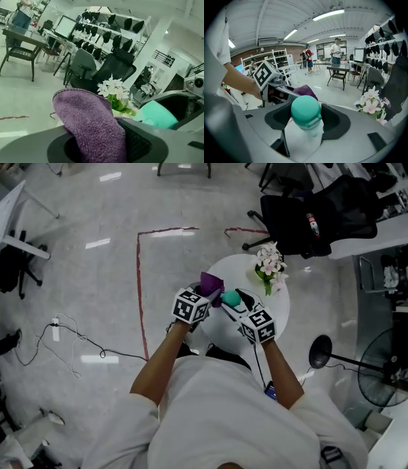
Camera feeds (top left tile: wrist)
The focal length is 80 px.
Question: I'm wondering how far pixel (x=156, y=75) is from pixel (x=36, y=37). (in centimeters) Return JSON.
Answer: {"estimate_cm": 773}

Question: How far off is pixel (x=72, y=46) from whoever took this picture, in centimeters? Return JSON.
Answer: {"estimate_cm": 209}

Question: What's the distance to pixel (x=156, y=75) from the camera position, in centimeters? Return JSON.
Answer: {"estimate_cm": 634}

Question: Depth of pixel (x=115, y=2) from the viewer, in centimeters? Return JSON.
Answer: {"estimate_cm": 218}

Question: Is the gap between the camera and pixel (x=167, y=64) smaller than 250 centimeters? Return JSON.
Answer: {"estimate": false}

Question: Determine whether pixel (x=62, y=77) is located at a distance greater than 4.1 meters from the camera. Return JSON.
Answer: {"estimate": false}

